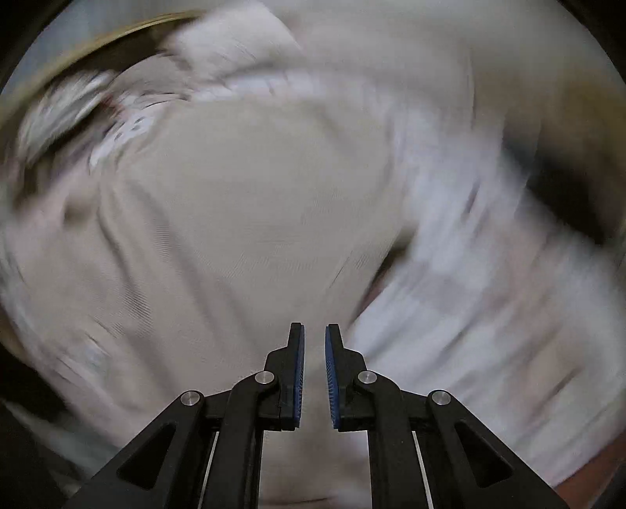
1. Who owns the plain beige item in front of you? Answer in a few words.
Can't tell from the photo
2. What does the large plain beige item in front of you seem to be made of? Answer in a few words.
Soft fabric
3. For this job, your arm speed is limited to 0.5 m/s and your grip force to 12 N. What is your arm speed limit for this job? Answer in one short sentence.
My arm speed limit is 0.5 m/s.
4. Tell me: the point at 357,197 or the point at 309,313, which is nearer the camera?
point at 309,313
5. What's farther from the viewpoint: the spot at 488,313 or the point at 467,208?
point at 467,208
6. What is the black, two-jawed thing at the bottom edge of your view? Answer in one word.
Gripper
